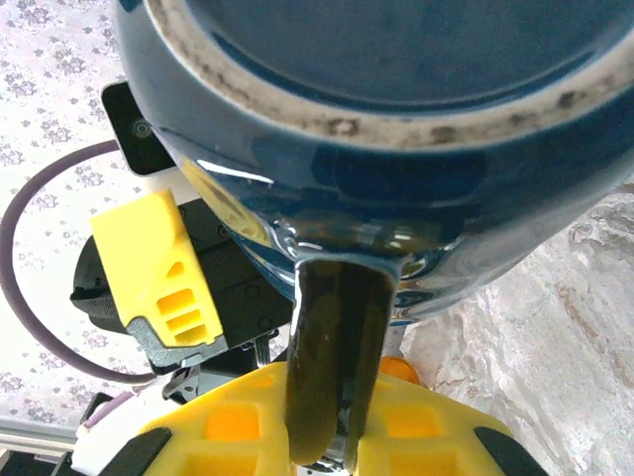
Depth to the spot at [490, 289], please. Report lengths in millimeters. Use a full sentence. The spot at [490, 289] lies at roughly 507 mm from the camera.
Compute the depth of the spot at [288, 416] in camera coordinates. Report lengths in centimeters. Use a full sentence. The distance from the camera to the spot at [288, 416] is 6.5 cm.
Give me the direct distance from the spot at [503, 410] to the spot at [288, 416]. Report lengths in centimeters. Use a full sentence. In the real scene, the spot at [503, 410] and the spot at [288, 416] are separated by 44.9 cm, point to point.
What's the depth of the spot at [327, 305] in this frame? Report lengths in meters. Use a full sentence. Relative to the camera, the spot at [327, 305] sits at a depth of 0.053 m.
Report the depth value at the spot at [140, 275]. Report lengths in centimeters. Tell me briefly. The spot at [140, 275] is at a depth of 10.5 cm.
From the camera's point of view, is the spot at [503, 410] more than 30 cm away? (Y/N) Y.
